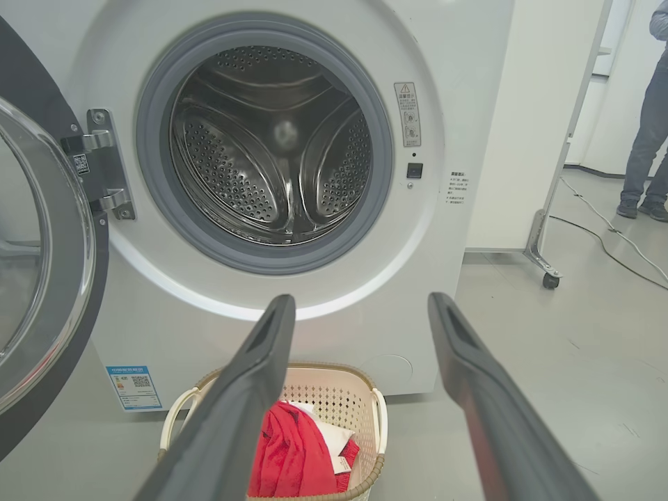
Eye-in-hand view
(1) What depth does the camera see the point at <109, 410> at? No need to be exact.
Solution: 641 mm
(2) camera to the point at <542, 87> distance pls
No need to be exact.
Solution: 1012 mm
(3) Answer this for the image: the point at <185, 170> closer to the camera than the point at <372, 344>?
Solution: yes
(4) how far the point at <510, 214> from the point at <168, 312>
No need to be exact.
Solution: 1143 mm
